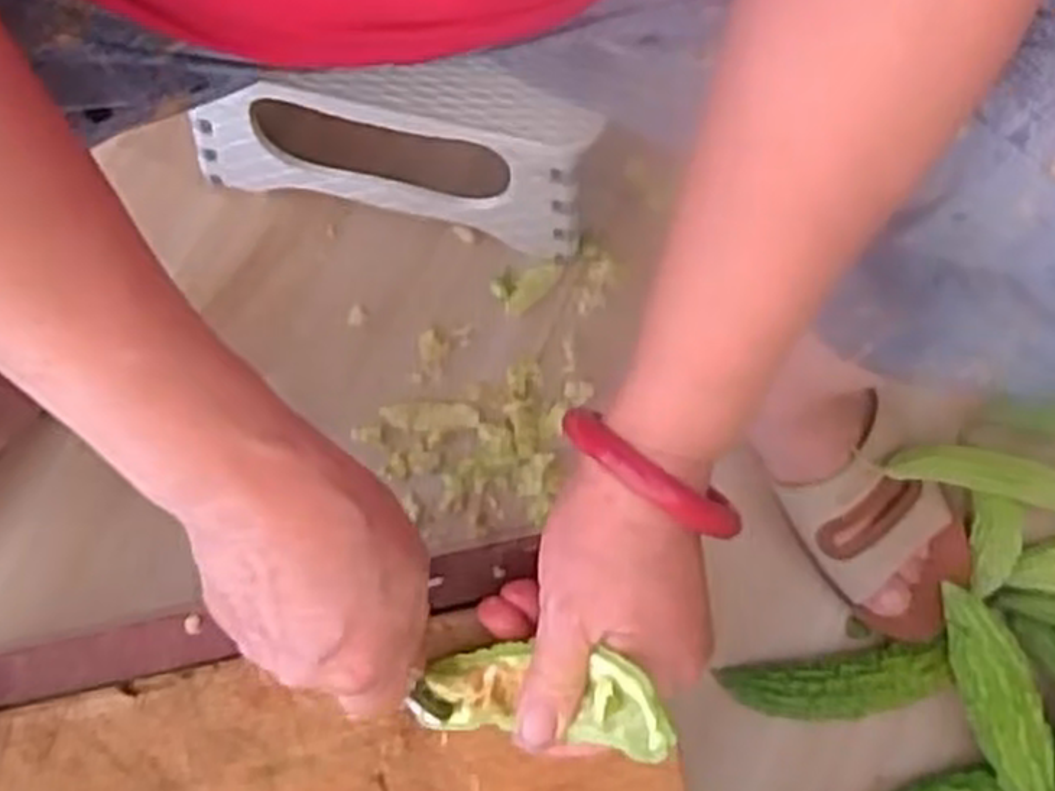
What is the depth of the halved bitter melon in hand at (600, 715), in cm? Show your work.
Edges: (412, 689), (675, 731)
Physical size: about 9.1 cm
Size in the image = sqrt((675 - 412)^2 + (731 - 689)^2) = 266 px
Focal length: about 1100 px
Distance = focal length * physical size / size in the image = 1100 * 9.1 / 266 = 37.6 cm
